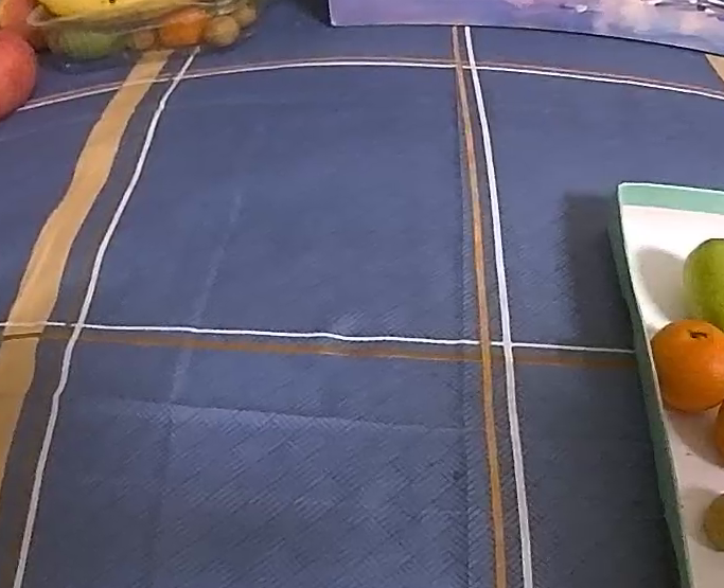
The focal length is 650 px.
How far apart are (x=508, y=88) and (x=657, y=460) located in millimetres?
262

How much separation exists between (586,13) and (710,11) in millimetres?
103

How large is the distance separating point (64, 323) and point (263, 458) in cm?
13.2

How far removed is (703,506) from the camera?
0.221 meters

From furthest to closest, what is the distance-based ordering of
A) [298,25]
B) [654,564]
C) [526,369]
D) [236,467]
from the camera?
[298,25] → [526,369] → [236,467] → [654,564]

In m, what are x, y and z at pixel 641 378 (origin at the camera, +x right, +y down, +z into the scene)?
(0.118, 0.031, 0.254)

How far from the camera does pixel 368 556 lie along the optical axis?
0.220 m

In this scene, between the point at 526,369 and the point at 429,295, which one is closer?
the point at 526,369

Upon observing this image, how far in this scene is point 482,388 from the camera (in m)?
0.264

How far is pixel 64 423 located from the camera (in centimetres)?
26.4

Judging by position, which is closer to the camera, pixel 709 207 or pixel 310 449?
pixel 310 449

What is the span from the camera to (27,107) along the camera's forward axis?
0.450m

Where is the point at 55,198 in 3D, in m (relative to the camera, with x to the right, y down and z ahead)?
(-0.183, -0.065, 0.364)

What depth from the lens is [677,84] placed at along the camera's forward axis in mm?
411

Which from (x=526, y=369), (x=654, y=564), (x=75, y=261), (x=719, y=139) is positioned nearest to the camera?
(x=654, y=564)

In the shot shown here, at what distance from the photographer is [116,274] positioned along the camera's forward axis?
12.48 inches

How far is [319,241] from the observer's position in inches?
12.64

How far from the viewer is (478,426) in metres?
0.253

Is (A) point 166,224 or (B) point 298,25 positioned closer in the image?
(A) point 166,224

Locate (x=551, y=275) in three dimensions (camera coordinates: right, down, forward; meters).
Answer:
(0.090, -0.011, 0.301)

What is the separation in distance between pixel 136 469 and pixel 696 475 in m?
0.230

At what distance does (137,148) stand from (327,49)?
0.154 metres

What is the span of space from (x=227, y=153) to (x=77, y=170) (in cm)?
9.9
